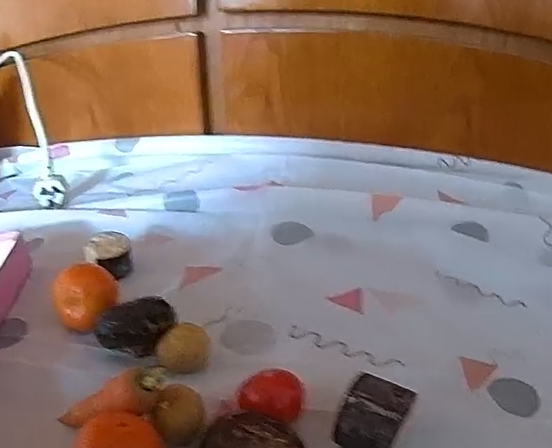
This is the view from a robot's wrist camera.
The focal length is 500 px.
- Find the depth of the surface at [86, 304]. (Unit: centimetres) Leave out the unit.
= 27.4
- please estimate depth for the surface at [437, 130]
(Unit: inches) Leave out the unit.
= 19.6
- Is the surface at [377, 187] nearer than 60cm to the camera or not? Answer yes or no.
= yes
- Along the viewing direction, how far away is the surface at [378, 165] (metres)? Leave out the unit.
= 0.478
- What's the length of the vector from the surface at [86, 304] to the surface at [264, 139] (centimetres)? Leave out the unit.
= 29.4
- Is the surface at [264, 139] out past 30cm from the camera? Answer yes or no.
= yes
